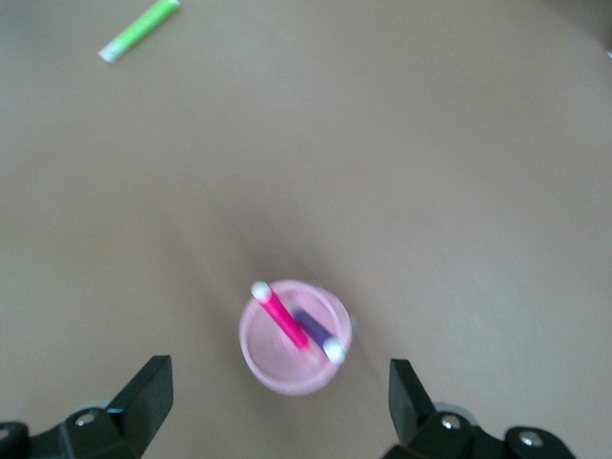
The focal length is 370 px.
Which lies at the greater depth: pixel column 121, row 74 or pixel column 153, row 325?
Answer: pixel column 121, row 74
camera to pixel column 115, row 334 distance pls
Answer: 459 mm.
Can you tell me which is farther away, pixel column 505, row 184 or pixel column 146, row 348?
Answer: It's pixel column 146, row 348.
